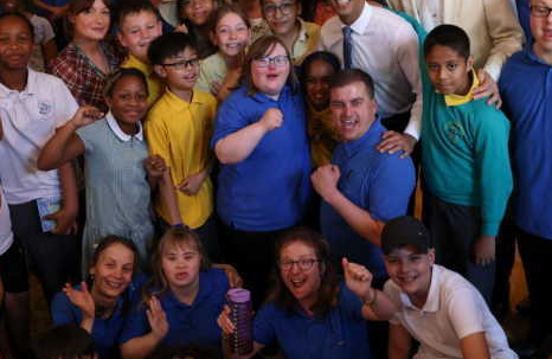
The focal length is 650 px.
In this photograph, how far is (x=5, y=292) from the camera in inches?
129

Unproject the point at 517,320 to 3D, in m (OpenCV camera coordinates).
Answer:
(1.26, 0.74, 3.54)

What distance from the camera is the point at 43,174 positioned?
3150 mm

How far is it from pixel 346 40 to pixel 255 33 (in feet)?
1.92

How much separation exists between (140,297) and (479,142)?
161cm

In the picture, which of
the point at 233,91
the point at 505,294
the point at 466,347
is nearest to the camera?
the point at 466,347

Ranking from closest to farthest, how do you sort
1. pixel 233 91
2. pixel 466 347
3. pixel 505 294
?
pixel 466 347, pixel 233 91, pixel 505 294

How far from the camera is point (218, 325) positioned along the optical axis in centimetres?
297

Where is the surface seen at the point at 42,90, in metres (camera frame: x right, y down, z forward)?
(-1.14, -0.43, 3.08)

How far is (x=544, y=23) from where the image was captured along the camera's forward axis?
250 cm

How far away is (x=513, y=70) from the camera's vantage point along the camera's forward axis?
2709 mm

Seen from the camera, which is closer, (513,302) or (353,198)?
(353,198)

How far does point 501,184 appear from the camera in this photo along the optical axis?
2691 mm

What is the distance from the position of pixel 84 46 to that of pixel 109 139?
2.47 feet

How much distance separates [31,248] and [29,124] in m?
0.65

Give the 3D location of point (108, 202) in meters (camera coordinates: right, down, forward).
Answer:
(-0.78, 0.10, 3.00)

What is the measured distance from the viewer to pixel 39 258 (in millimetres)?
3268

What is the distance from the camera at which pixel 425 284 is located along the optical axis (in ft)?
8.35

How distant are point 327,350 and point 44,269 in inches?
59.6

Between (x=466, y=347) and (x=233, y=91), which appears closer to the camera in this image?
(x=466, y=347)

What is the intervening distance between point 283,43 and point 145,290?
131cm

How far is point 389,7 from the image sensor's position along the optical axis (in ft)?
11.2
